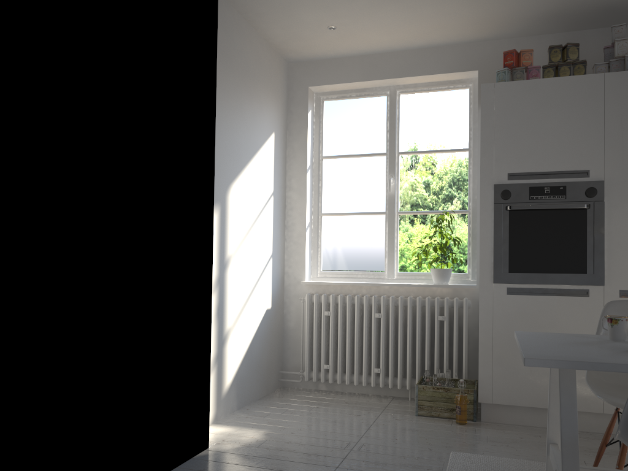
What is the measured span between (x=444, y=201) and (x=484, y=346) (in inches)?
369

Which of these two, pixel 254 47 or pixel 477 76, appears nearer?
pixel 254 47

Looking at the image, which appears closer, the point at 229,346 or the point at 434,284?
the point at 229,346

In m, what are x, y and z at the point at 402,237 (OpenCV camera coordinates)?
(1.98, -0.44, 12.22)

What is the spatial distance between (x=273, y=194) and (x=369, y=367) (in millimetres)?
1473

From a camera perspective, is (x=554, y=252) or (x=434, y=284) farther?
(x=434, y=284)

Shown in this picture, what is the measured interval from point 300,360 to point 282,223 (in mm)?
1083

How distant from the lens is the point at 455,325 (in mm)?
3738

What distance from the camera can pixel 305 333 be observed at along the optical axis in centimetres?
424

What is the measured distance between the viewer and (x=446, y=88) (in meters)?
4.13

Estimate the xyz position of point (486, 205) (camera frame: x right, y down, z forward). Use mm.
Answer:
(1062, -315, 3355)

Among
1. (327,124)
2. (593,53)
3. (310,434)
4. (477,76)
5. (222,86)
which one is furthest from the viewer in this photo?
(327,124)

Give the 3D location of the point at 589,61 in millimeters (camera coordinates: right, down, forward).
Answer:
(1854, -1319, 3663)

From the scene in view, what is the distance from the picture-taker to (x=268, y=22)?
364cm

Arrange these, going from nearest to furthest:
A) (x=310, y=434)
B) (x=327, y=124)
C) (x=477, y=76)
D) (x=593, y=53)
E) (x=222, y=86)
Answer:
1. (x=310, y=434)
2. (x=222, y=86)
3. (x=593, y=53)
4. (x=477, y=76)
5. (x=327, y=124)

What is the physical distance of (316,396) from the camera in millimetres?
3965

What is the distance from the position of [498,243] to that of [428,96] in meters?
9.84

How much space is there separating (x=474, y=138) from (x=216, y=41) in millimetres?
2096

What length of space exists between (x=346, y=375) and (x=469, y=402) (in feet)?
3.10

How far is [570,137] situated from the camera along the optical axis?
10.6 ft

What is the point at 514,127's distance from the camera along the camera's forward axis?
332 cm

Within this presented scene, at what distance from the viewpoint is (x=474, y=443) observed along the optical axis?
292 centimetres

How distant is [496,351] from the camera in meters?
3.31
